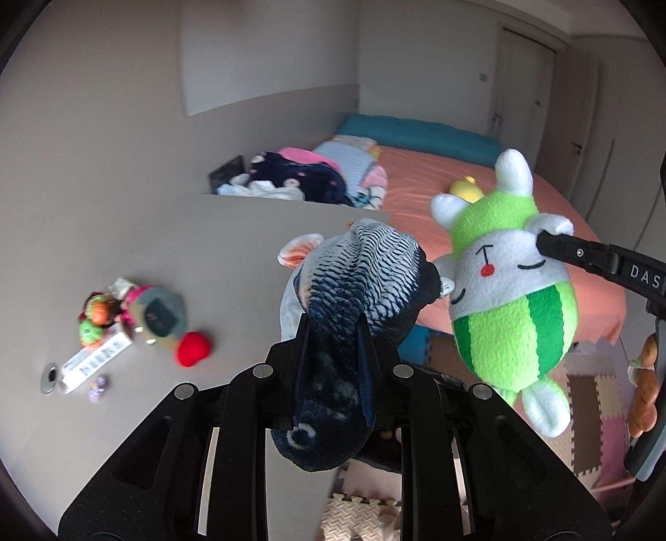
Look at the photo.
Locate the fish toy and estimate the distance from the camera (cm).
Answer:
(333, 375), 10 cm
Which is farther from the spot the photo was taken from, pixel (311, 388) or the grey desk at (145, 208)?
Answer:
I think the grey desk at (145, 208).
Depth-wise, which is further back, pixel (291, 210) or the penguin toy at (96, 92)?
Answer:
I can't tell, because I don't see any penguin toy.
Give the pixel coordinates of the soft blue-and-white scaled fish plush.
Answer:
(354, 283)
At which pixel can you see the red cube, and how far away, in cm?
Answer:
The camera can't see the red cube from here.
